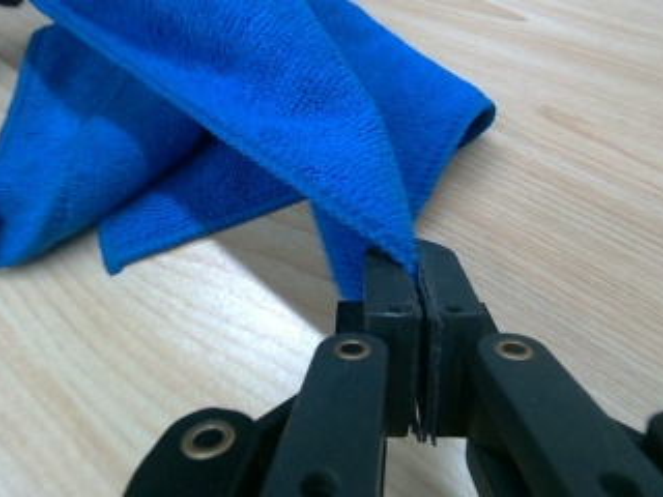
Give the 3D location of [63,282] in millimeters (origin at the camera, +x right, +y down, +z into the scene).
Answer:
(-89, 11, 158)

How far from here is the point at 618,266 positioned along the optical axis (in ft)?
0.424

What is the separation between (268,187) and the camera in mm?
165

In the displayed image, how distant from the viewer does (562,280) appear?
130 mm

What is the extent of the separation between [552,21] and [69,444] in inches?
9.67

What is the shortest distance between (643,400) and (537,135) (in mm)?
98

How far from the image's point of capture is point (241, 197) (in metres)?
0.164

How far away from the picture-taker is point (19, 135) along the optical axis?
0.196 metres

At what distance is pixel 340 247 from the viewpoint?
0.126 m

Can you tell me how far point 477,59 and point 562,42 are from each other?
0.039 meters

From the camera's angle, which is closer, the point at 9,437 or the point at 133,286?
the point at 9,437

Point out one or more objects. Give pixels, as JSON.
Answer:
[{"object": "cloth", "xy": [239, 114]}]

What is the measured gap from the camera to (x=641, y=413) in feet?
0.351

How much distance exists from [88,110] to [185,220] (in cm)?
7.5

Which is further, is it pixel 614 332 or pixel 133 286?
pixel 133 286

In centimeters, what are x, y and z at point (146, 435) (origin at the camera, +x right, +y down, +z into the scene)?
(-4.9, 5.0, 12.4)

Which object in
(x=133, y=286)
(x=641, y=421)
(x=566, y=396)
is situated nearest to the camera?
(x=566, y=396)

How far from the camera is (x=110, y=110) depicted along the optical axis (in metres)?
0.177
